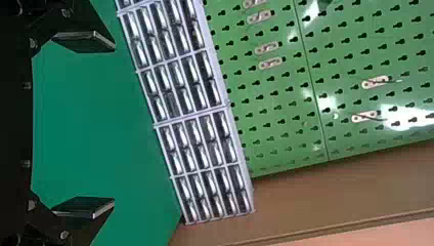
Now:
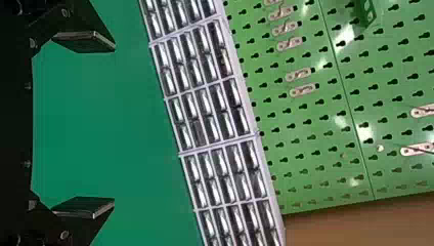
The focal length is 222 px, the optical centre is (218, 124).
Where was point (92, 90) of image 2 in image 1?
[62, 62]
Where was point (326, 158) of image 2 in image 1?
[289, 126]
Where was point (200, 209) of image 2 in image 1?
[176, 176]
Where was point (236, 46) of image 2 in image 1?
[208, 18]
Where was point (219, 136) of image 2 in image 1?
[192, 108]
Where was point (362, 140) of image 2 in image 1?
[321, 110]
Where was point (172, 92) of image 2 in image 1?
[144, 64]
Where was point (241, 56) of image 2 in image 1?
[212, 28]
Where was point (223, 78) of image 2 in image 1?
[195, 50]
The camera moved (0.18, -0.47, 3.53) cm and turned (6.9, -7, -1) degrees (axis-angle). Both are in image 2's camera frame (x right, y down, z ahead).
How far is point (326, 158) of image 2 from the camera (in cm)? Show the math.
Same point in image 1: (289, 126)
Lens distortion: small
Without the rotation = (289, 126) rotated by (-6.9, 7, 1) degrees = (321, 155)
Shift in x = 321 − 326 = -5 px, too small to triangulate
Depth ≈ 67.9 cm
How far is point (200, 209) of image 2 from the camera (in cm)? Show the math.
Same point in image 1: (176, 176)
Lens distortion: small
Without the rotation = (176, 176) rotated by (-6.9, 7, 1) degrees = (201, 204)
Shift in y = 204 − 209 = -5 px, too small to triangulate
Depth ≈ 62.8 cm
